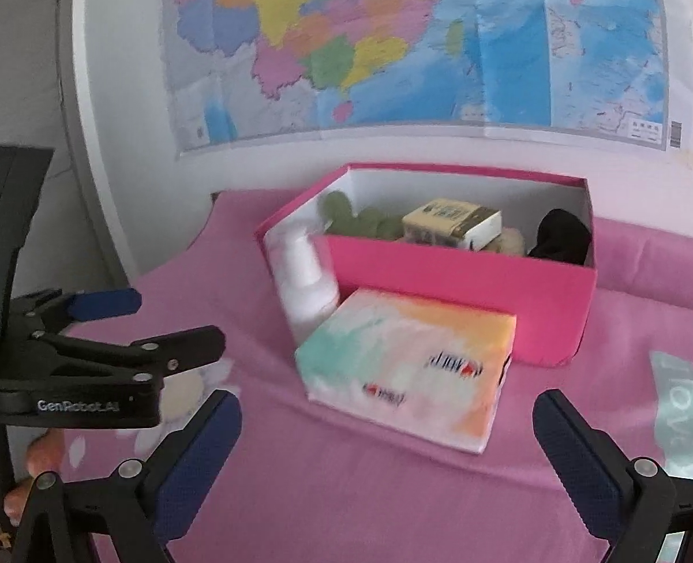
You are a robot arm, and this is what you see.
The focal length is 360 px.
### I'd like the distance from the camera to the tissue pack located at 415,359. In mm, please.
199

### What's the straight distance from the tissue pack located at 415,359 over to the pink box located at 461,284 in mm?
68

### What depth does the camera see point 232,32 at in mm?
492

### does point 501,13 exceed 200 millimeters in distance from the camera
Yes.

